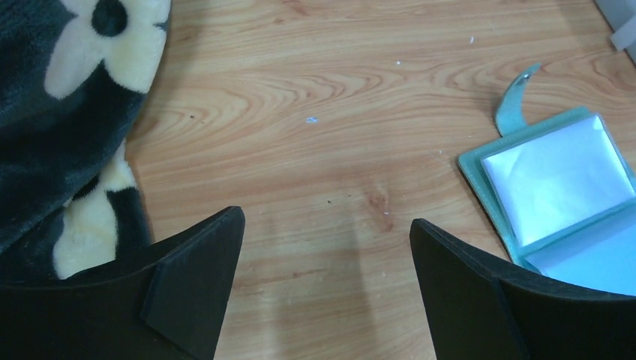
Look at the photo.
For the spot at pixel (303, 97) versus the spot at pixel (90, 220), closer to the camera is the spot at pixel (90, 220).
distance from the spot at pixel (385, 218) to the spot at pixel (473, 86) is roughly 12.4 cm
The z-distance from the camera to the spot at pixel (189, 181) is 21.8 cm.
